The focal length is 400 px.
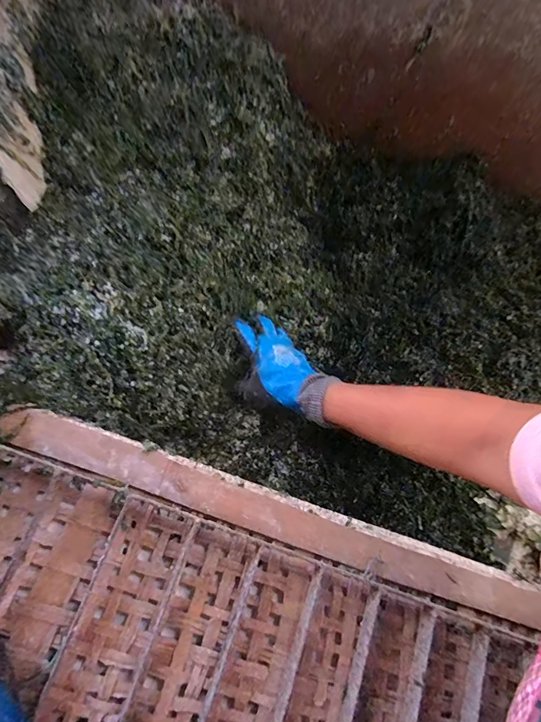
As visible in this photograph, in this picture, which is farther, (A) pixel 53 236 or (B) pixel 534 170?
(B) pixel 534 170

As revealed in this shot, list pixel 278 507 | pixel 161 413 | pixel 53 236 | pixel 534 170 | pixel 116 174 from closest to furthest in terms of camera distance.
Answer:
pixel 278 507, pixel 161 413, pixel 53 236, pixel 116 174, pixel 534 170

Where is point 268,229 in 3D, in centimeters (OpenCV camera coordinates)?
(-0.5, -18.7, 63.8)

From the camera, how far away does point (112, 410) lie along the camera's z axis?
0.42 metres

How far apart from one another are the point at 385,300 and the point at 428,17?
37.1 cm

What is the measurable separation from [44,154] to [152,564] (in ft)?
1.76

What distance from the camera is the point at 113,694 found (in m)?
0.27

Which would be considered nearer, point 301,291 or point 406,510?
point 406,510

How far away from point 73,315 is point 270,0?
0.55 m

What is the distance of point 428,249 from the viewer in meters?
0.61

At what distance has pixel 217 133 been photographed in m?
0.65

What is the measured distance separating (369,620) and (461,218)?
0.52m

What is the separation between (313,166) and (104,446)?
596 millimetres

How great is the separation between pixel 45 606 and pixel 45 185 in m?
0.51

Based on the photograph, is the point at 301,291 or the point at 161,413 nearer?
the point at 161,413

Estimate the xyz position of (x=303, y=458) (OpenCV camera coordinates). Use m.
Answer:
(0.044, 0.138, 0.532)

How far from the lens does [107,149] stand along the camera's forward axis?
580 millimetres

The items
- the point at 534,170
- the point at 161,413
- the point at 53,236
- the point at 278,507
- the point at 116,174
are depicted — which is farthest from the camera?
the point at 534,170

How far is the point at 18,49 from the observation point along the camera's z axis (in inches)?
22.54

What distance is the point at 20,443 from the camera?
0.33 meters

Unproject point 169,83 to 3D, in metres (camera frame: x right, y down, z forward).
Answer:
(-0.143, -0.373, 0.619)

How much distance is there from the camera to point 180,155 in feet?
2.08

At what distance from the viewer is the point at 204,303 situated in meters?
0.52
